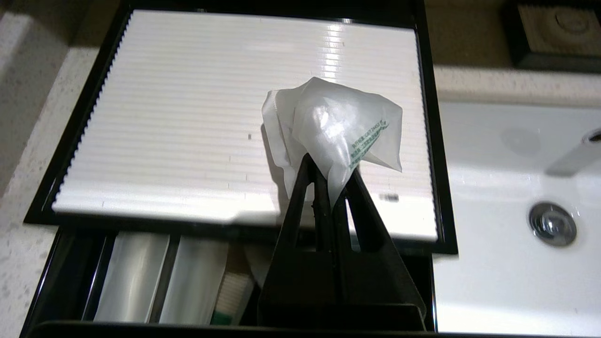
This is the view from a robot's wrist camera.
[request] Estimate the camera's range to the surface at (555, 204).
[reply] about 40 cm
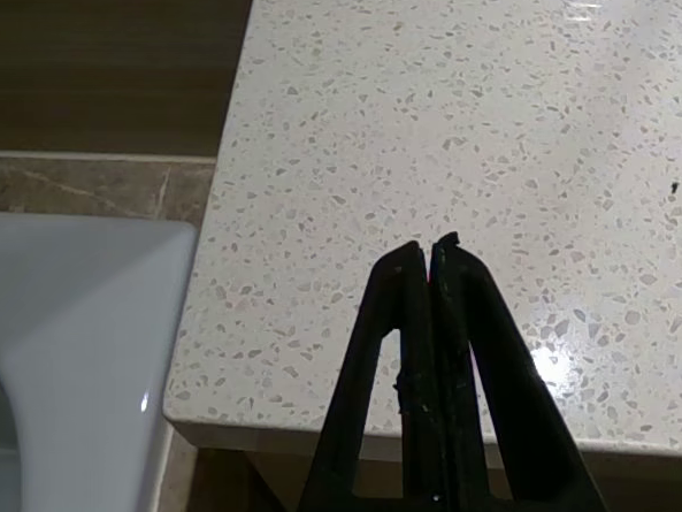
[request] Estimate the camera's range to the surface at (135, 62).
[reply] about 55 cm
